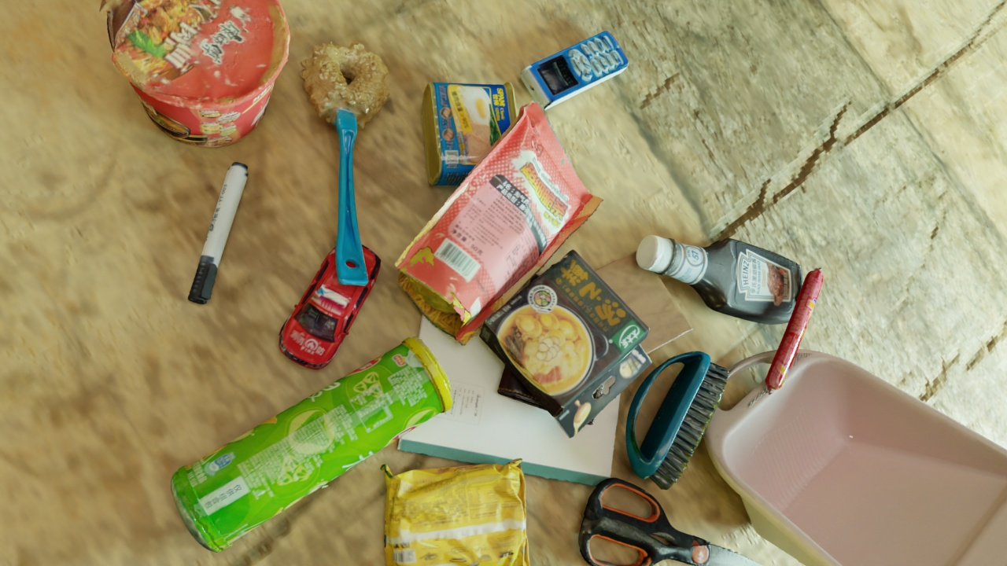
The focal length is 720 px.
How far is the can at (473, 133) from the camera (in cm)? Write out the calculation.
Endpoints: (456, 83), (456, 186)
True size ≈ 10.1 cm
Size in the image = 186 - 83 = 103 px
Distance from the camera = focal length × true size / size in the image = 720 × 10.1 / 103 = 70.6 cm
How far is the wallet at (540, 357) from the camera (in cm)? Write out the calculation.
Endpoints: (511, 311), (583, 382)
True size ≈ 9.6 cm
Size in the image = √((583 - 511)² + (382 - 311)²) = 101 px
Distance from the camera = focal length × true size / size in the image = 720 × 9.6 / 101 = 68.4 cm
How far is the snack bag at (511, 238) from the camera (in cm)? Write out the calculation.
Endpoints: (565, 151), (418, 309)
True size ≈ 19.6 cm
Size in the image = √((565 - 418)² + (309 - 151)²) = 216 px
Distance from the camera = focal length × true size / size in the image = 720 × 19.6 / 216 = 65.3 cm
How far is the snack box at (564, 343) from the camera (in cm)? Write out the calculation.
Endpoints: (519, 291), (618, 396)
True size ≈ 13.0 cm
Size in the image = √((618 - 519)² + (396 - 291)²) = 144 px
Distance from the camera = focal length × true size / size in the image = 720 × 13.0 / 144 = 65.0 cm
